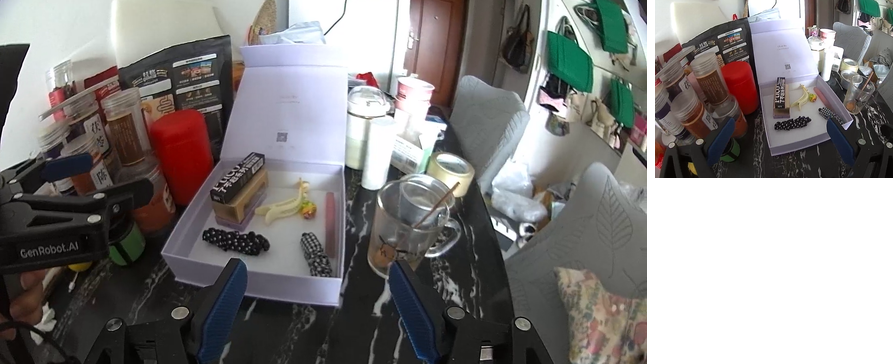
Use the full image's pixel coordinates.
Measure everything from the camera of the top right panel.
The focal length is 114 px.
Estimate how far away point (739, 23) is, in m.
0.323
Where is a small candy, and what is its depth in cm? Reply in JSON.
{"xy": [811, 97], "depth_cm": 36.4}
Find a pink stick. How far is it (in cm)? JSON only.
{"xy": [822, 95], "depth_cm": 37.5}
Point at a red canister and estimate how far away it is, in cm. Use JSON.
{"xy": [741, 87], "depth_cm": 28.3}
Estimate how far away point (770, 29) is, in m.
0.433
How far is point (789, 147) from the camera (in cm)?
23.4
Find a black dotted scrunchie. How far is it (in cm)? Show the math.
Pixel: (792, 123)
Edges: (774, 128), (811, 119)
Size in the image = sqrt((811 - 774)^2 + (128 - 119)^2) = 38 px
Actual size: about 10.3 cm
Distance from the camera = focal length * actual size / size in the image = 114 * 10.3 / 38 = 30.9 cm
